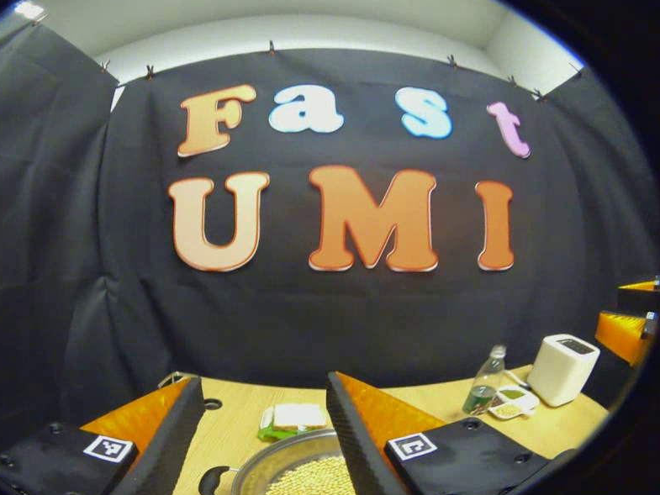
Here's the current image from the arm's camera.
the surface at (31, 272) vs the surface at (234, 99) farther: surface at (234, 99)
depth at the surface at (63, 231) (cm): 48.3
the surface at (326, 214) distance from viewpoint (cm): 66.9
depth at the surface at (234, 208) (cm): 67.5
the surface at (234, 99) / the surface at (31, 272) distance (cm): 81.6
